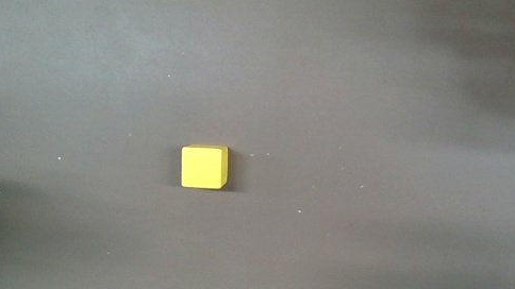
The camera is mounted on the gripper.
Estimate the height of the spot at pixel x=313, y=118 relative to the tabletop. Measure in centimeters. 0.0
